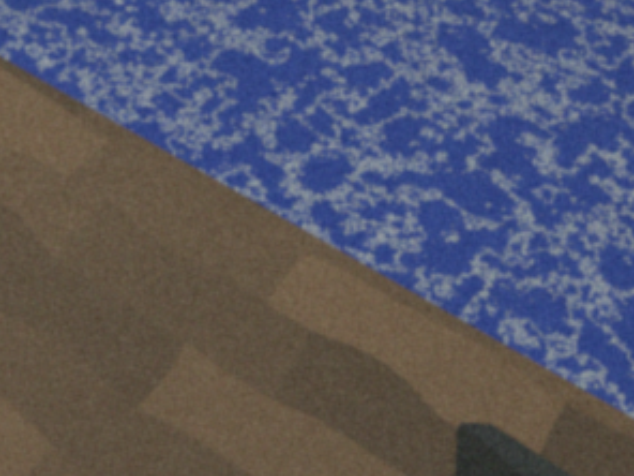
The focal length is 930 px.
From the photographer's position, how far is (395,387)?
344 mm

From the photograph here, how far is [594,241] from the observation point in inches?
56.10

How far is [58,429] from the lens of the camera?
31.5 centimetres

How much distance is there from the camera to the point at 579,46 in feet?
5.59

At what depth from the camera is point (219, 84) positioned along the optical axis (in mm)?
1525

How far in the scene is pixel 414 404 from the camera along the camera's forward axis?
0.34 meters

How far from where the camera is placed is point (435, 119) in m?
1.54

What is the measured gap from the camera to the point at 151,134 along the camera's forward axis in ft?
4.71

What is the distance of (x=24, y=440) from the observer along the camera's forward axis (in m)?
0.31
